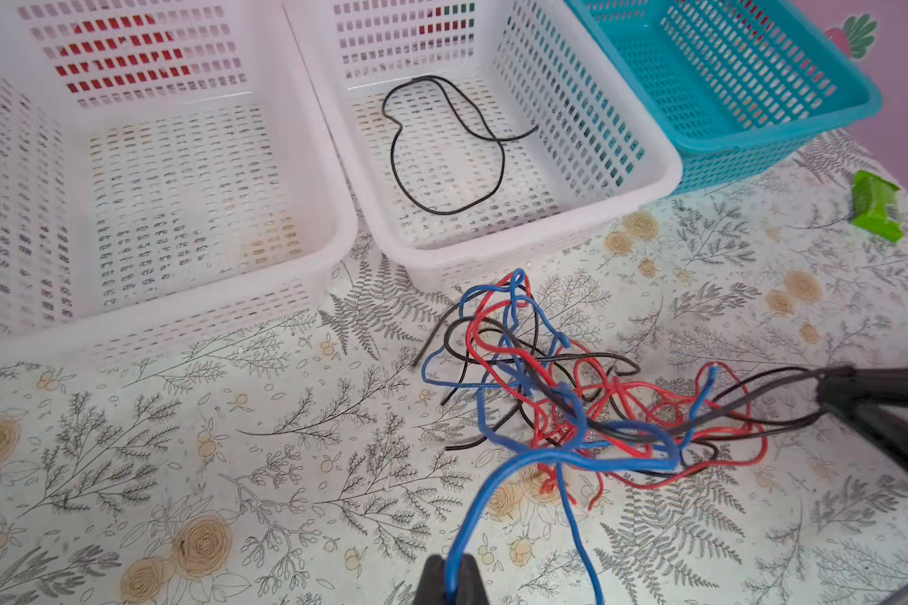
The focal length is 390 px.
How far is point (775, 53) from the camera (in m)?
0.44
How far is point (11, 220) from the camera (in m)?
0.31
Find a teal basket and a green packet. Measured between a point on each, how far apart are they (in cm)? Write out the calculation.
Teal basket: at (742, 82), depth ≈ 47.9 cm
Green packet: at (874, 194), depth ≈ 45.8 cm
Offset across the image ≈ 19.4 cm
Depth offset = 47.9 - 45.8 = 2.1 cm
Total distance = √(offset across the image² + depth offset²) = √(19.4² + 2.1²) = 19.5 cm
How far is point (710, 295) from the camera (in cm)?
40.1
